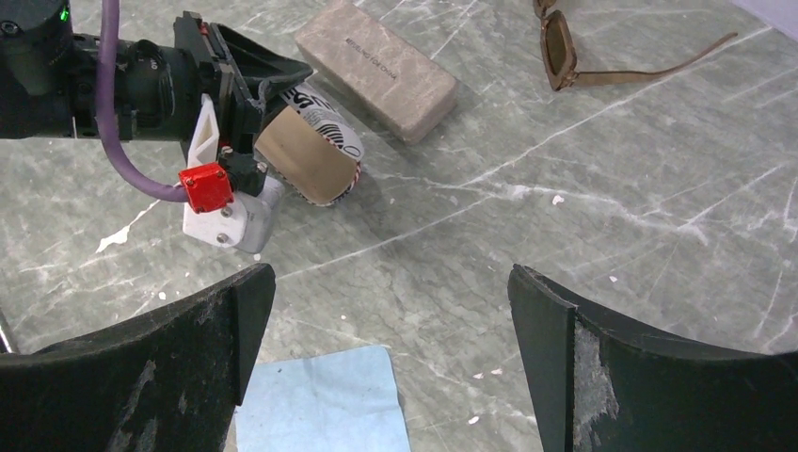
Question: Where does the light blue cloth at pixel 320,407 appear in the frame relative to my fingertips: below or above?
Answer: below

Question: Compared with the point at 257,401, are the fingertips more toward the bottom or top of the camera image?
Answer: top

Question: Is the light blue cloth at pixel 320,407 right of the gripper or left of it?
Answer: left

